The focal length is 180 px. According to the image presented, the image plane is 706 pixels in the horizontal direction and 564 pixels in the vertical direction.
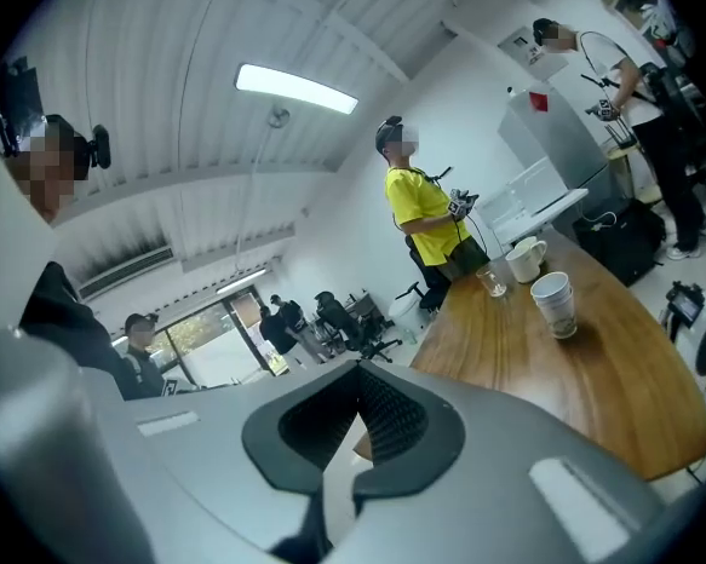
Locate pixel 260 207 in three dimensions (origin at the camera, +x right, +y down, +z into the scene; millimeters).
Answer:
(-1516, -1203, 2657)

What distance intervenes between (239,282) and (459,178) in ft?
14.600

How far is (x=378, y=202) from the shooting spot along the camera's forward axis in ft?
8.103

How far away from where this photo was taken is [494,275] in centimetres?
50.1

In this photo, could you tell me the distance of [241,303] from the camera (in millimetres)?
4546

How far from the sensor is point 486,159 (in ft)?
4.599

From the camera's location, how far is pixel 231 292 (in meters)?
4.414

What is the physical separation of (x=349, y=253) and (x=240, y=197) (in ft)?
6.459

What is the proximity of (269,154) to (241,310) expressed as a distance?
159.53 inches

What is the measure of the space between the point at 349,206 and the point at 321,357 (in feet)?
9.822

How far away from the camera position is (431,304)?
1.804 meters

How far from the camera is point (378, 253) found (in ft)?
9.301

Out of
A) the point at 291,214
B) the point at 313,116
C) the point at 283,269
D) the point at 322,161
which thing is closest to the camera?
the point at 313,116

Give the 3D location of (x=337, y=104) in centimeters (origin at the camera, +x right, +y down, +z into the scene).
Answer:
(-15.5, -163.3, 124.5)

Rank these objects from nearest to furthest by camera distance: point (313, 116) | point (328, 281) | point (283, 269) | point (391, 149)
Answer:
point (391, 149) < point (313, 116) < point (328, 281) < point (283, 269)

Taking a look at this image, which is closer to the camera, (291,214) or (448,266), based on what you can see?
(448,266)

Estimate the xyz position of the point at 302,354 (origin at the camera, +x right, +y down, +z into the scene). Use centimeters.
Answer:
(-86.7, 123.8, 297.1)

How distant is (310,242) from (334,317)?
2196 mm

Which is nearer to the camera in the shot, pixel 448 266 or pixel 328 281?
pixel 448 266

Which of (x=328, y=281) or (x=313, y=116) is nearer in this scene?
(x=313, y=116)

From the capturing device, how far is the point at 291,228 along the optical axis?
3999mm

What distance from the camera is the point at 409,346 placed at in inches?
85.92

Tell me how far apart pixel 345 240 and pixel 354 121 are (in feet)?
6.209
